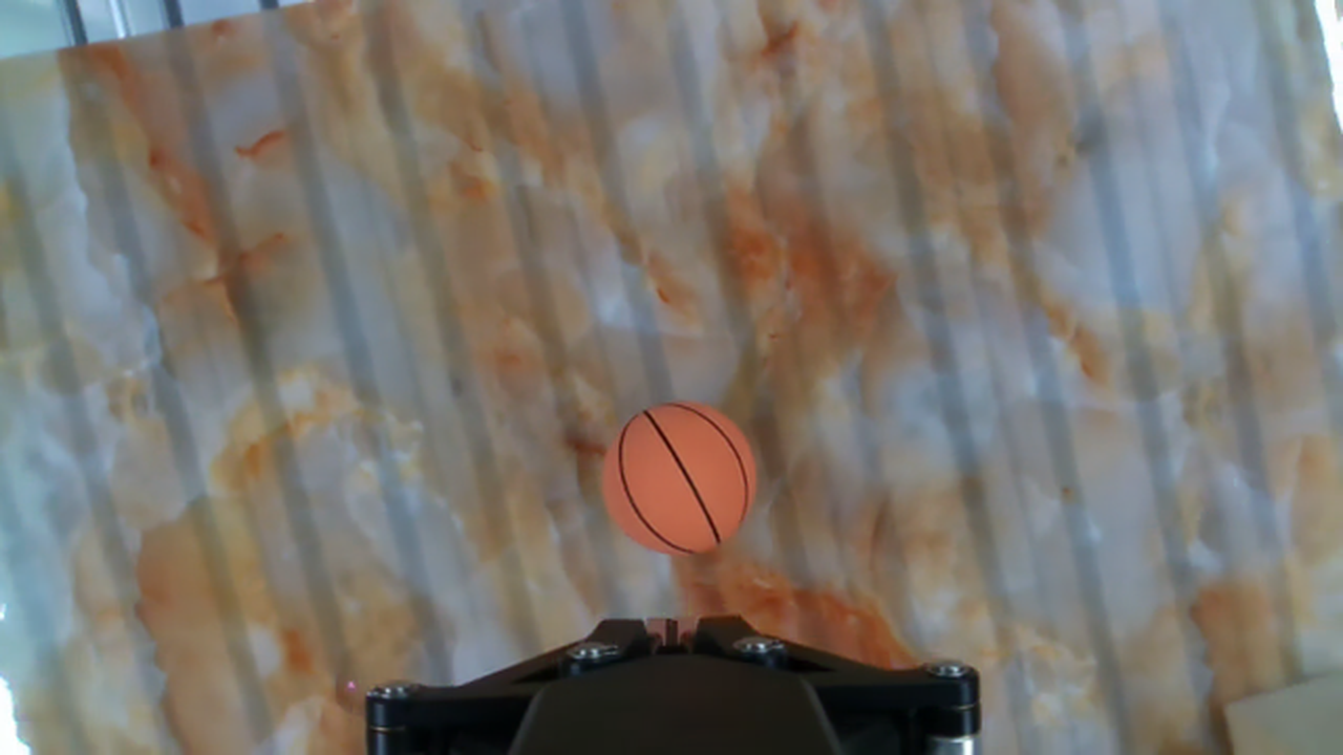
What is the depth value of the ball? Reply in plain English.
The depth is 35.0 cm.
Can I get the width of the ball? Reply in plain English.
5.7 cm, roughly.
